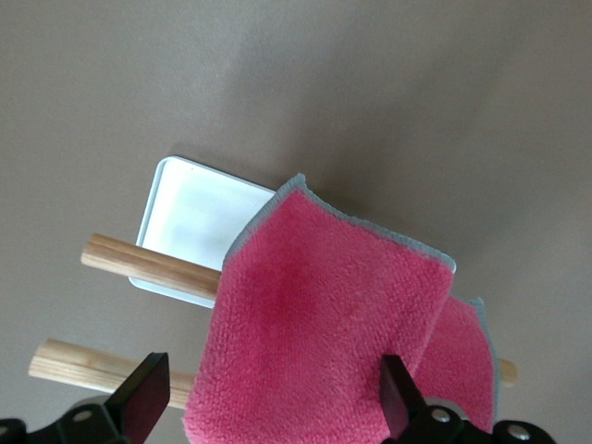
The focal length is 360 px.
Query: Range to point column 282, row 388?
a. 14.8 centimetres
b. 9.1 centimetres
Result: a.
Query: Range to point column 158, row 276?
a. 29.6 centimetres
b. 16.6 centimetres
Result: b.
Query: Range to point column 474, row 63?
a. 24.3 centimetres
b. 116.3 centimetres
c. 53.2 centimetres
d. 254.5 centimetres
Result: a.
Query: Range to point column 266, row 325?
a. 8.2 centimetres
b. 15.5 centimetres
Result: b.
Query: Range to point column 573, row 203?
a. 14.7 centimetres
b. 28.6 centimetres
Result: b.
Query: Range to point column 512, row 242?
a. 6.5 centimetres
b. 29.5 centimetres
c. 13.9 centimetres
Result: b.
